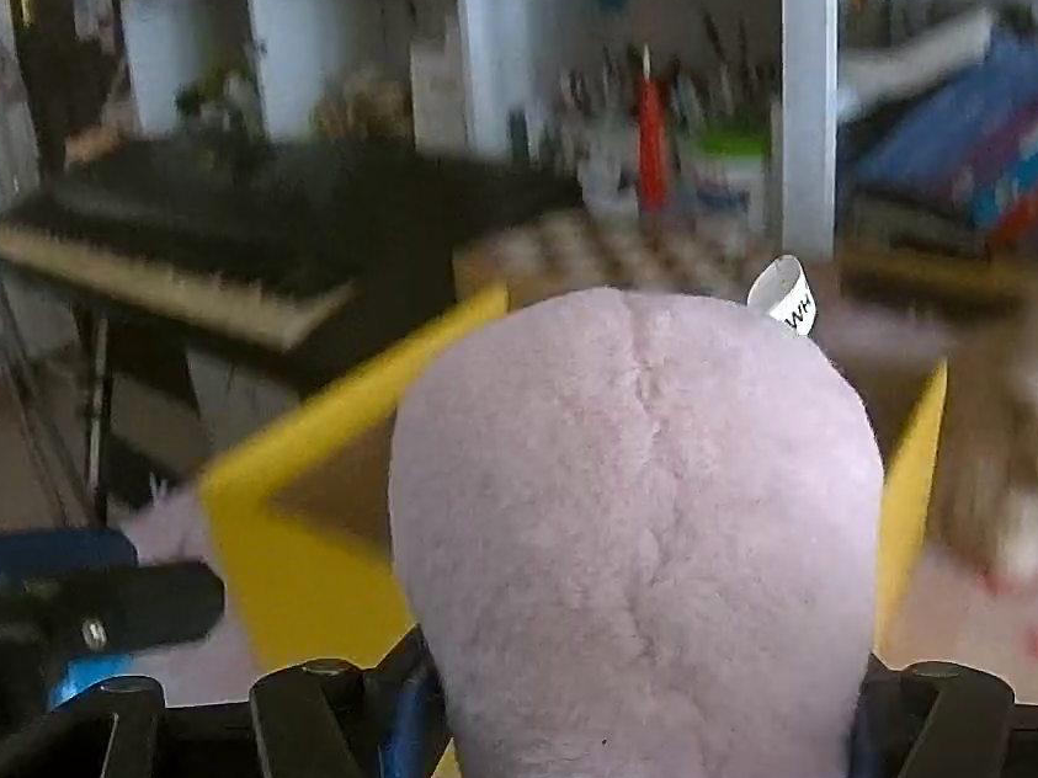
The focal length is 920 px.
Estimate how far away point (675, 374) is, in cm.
10.8
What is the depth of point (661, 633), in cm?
9.2
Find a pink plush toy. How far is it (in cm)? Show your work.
Location: (637, 493)
Edges: (400, 581), (873, 602)
Span in the image = √((873 - 400)² + (602 - 581)²) = 473 px
Actual span ≈ 5.6 cm
Depth = focal length × actual span / span in the image = 920 × 5.6 / 473 = 10.9 cm
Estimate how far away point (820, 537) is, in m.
0.10
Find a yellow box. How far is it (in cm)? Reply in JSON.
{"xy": [336, 603], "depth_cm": 30.5}
